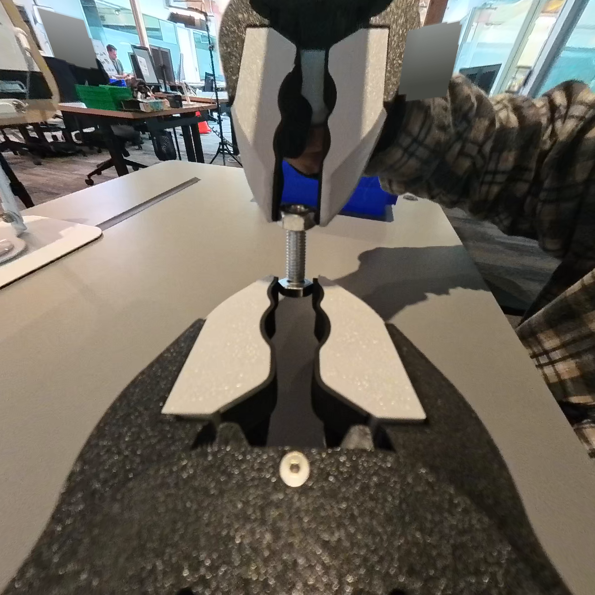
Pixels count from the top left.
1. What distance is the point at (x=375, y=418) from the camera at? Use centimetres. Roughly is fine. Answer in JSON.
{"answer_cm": 6}
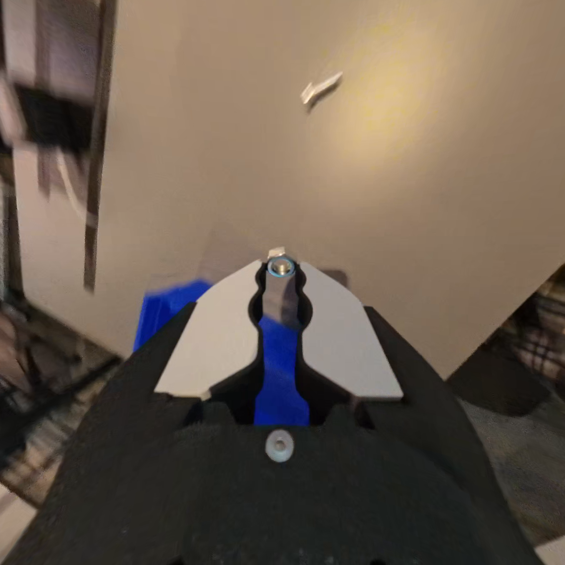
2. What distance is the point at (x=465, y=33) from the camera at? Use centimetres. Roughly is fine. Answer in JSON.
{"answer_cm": 21}
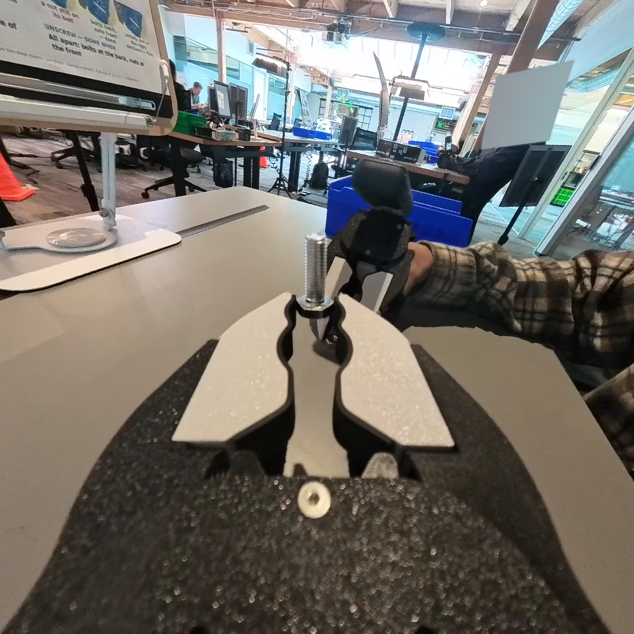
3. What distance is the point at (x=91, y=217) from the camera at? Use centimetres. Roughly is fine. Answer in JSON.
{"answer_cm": 44}
